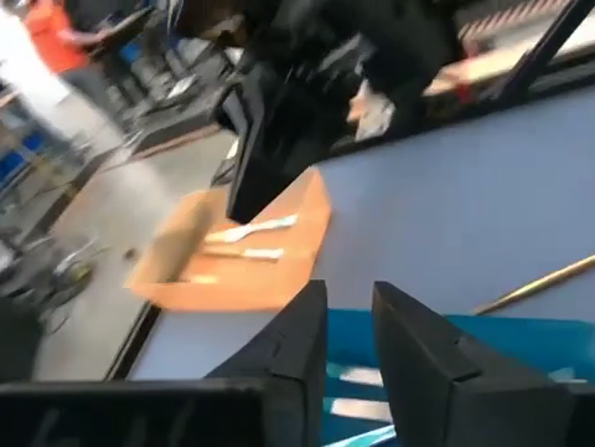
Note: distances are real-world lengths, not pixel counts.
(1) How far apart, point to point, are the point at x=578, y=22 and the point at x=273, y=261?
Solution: 46.0 centimetres
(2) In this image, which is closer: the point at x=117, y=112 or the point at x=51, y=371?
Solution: The point at x=51, y=371
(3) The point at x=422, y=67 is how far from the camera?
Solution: 18.7 centimetres
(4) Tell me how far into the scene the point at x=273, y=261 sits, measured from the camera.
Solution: 53.6 centimetres
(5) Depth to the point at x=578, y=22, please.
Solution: 44.5 centimetres
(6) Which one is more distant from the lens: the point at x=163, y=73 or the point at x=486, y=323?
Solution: The point at x=163, y=73
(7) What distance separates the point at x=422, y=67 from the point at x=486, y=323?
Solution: 18.4 centimetres
